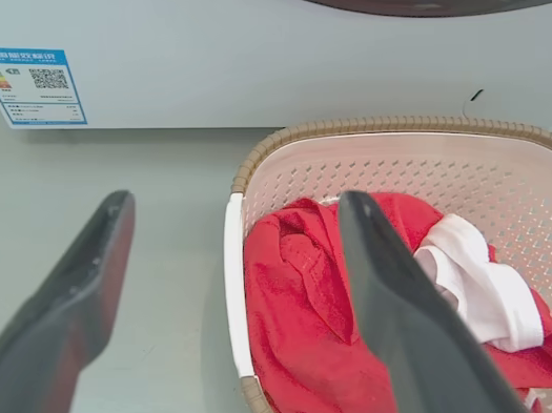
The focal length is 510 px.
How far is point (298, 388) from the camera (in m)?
0.37
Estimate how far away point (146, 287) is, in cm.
45.8
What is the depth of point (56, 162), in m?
0.51
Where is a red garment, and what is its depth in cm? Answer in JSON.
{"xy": [323, 376], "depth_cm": 36.4}
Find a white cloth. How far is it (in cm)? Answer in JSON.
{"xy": [487, 290], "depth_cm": 37.4}
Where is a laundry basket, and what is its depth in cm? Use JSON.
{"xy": [496, 171], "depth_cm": 41.8}
